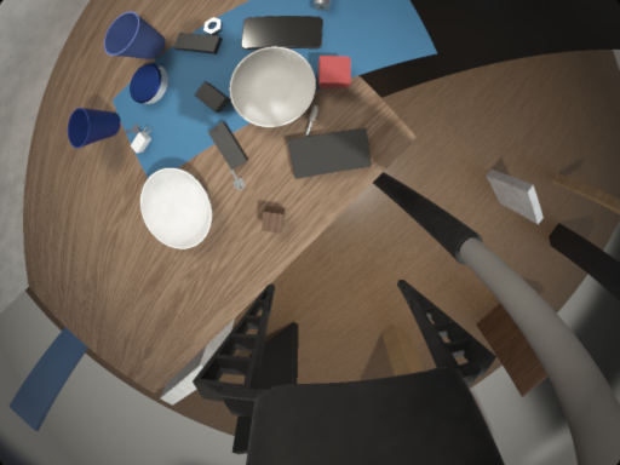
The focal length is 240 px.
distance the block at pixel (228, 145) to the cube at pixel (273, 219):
16.4 cm
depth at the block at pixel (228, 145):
40.5 cm
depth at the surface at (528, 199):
100.7 cm
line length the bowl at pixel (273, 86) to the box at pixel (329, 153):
16.4 cm
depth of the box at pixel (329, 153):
41.3 cm
